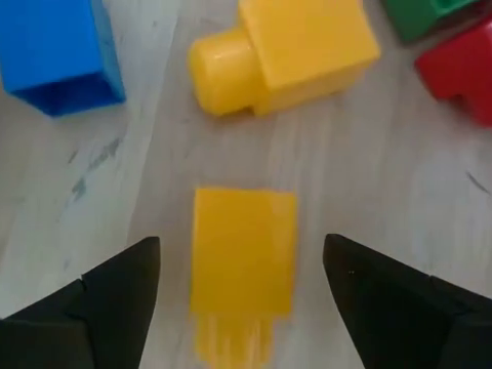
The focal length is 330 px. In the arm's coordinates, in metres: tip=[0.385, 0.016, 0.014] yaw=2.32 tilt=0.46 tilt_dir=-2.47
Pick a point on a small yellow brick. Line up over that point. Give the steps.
Small yellow brick: pixel (243, 259)
Spot straight below the gripper: (240, 245)
Offset right in the picture ≈ -0.001 m
Offset up in the picture ≈ -0.004 m
Picture right, in the arm's axes = (cos(yaw), sin(yaw)) = (cos(2.32), sin(2.32)) = (-0.681, 0.732)
Picture up, in the arm's axes = (-sin(yaw), cos(yaw)) = (-0.732, -0.681)
Move = offset right · picture right + offset up · picture up = -0.001 · (-0.681, 0.732) + (-0.004) · (-0.732, -0.681) = (0.004, 0.002) m
Goal = tip + move = (0.385, 0.016) + (0.004, 0.002) = (0.389, 0.018) m
Distance to move = √(0.004² + 0.002²) = 0.004 m
Already lined up (within 0.02 m)? 0.004 < 0.02, so yes
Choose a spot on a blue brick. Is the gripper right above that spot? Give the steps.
Blue brick: pixel (55, 51)
Spot straight below the gripper: (240, 245)
Offset right in the picture ≈ -0.056 m
Offset up in the picture ≈ 0.059 m
Picture right, in the arm's axes = (cos(yaw), sin(yaw)) = (cos(2.32), sin(2.32)) = (-0.681, 0.732)
Picture up, in the arm's axes = (-sin(yaw), cos(yaw)) = (-0.732, -0.681)
Move = offset right · picture right + offset up · picture up = -0.056 · (-0.681, 0.732) + 0.059 · (-0.732, -0.681) = (-0.005, -0.081) m
Goal = tip + move = (0.385, 0.016) + (-0.005, -0.081) = (0.380, -0.065) m
Distance to move = √((-0.005)² + (-0.081)²) = 0.081 m
Lined up (within 0.02 m)? 0.081 ≥ 0.02, so no
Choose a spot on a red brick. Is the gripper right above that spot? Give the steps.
Red brick: pixel (484, 72)
Spot straight below the gripper: (240, 245)
Offset right in the picture ≈ 0.081 m
Offset up in the picture ≈ 0.056 m
Picture right, in the arm's axes = (cos(yaw), sin(yaw)) = (cos(2.32), sin(2.32)) = (-0.681, 0.732)
Picture up, in the arm's axes = (-sin(yaw), cos(yaw)) = (-0.732, -0.681)
Move = offset right · picture right + offset up · picture up = 0.081 · (-0.681, 0.732) + 0.056 · (-0.732, -0.681) = (-0.096, 0.021) m
Goal = tip + move = (0.385, 0.016) + (-0.096, 0.021) = (0.289, 0.037) m
Distance to move = √((-0.096)² + 0.021²) = 0.098 m
Lined up (within 0.02 m)? 0.098 ≥ 0.02, so no
